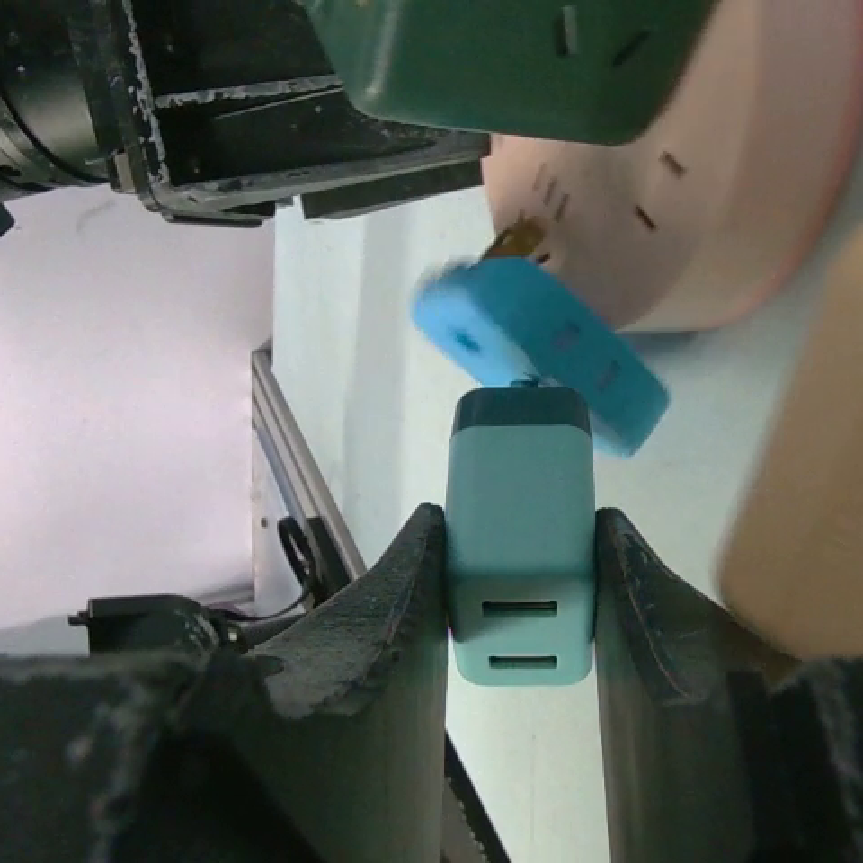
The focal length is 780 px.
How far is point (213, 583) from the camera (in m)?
0.800
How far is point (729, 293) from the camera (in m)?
0.161
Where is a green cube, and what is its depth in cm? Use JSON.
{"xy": [513, 67], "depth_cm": 12.5}
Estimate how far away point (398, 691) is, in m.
0.076
